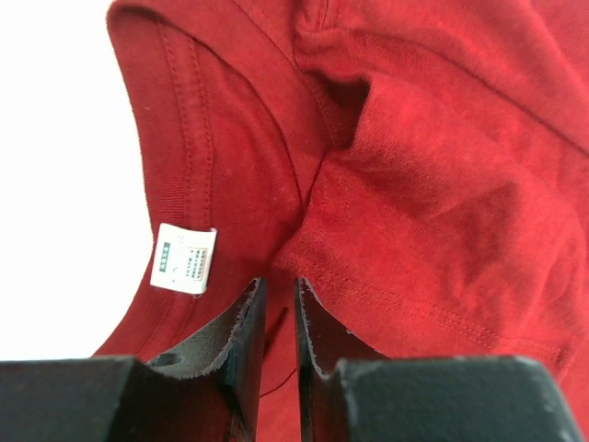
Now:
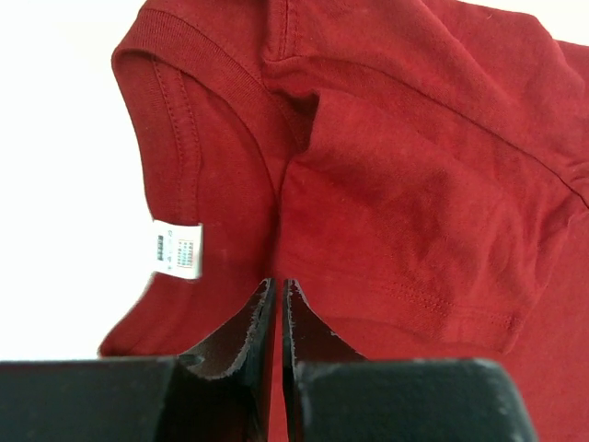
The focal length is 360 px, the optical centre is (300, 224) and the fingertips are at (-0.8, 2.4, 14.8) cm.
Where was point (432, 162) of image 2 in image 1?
[499, 171]
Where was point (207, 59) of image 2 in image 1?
[227, 25]
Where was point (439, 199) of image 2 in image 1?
[503, 216]
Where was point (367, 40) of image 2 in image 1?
[427, 13]
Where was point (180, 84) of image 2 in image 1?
[192, 55]
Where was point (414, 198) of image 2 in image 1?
[471, 212]
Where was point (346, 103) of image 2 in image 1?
[401, 92]
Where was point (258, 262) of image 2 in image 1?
[276, 274]
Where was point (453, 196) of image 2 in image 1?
[520, 213]
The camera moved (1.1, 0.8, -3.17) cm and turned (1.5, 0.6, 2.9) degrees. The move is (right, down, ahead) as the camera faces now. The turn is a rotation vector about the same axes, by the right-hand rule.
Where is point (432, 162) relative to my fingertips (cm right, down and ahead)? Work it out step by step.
Match in image 1: (499, 171)
Lens distortion: small
Corrected for the turn = (499, 171) rotated by (-1.5, -0.6, -2.9) degrees = (491, 171)
Parallax in x = 491 - 432 = 59 px
Pixels from centre = 491 - 300 = 191 px
Depth = (focal length · move right - pixels from centre · move ahead) / parallax = (360 · 1.1 - 191 · (-3.17)) / 59 = (396 - (-605.47)) / 59 = 1001.47 / 59 = 17.0 cm
Right of the camera = (x - centre x) · depth / focal length = (432 - 300) · 17.0 / 360 = 6.2 cm
Down from the camera = (y - centre y) · depth / focal length = (162 - 224) · 17.0 / 360 = -2.9 cm
From the fingertips = (right, down, depth) - fingertips = (6.2, -2.9, 17.0) - (-0.8, 2.4, 14.8) = (7.0, -5.3, 2.2) cm
Would the fingertips close on that exact spot? no
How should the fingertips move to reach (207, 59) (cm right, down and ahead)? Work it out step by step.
Match in image 1: (227, 25)
Lens distortion: small
Corrected for the turn = (227, 25) rotated by (-1.5, -0.6, -2.9) degrees = (214, 41)
Parallax in y = 41 - 59 = -18 px
Pixels from centre = 41 - 224 = -183 px
Depth = (focal length · move down - pixels from centre · move ahead) / parallax = (360 · 0.8 - (-183) · (-3.17)) / (-18) = (288 - 580.11) / (-18) = -292.11 / (-18) = 16.2 cm
Right of the camera = (x - centre x) · depth / focal length = (207 - 300) · 16.2 / 360 = -4.2 cm
Down from the camera = (y - centre y) · depth / focal length = (59 - 224) · 16.2 / 360 = -7.4 cm
From the fingertips = (right, down, depth) - fingertips = (-4.2, -7.4, 16.2) - (-0.8, 2.4, 14.8) = (-3.4, -9.8, 1.4) cm
Would the fingertips close on that exact spot? no
